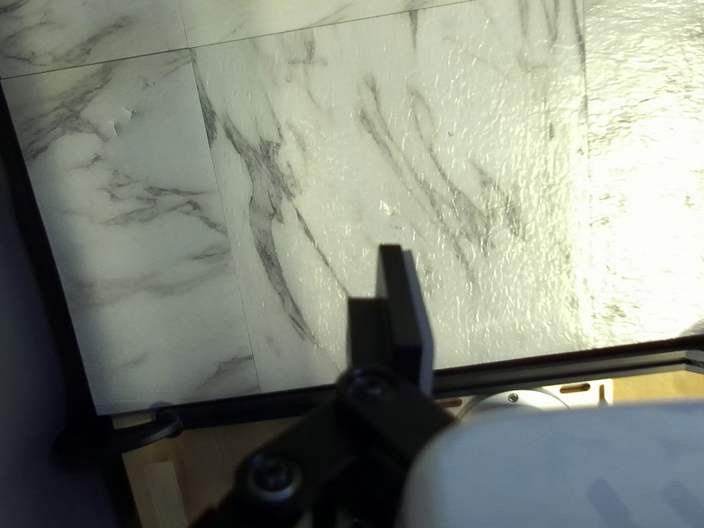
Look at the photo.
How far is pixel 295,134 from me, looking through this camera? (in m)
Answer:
around 0.504 meters
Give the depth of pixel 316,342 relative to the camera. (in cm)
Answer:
around 55.5 centimeters
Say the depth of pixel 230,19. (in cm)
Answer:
around 47.8 centimeters
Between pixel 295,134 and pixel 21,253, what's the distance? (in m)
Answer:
around 0.261 meters
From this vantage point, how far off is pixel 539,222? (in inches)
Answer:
around 20.8 inches
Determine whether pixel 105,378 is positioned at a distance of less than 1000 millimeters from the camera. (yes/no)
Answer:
yes
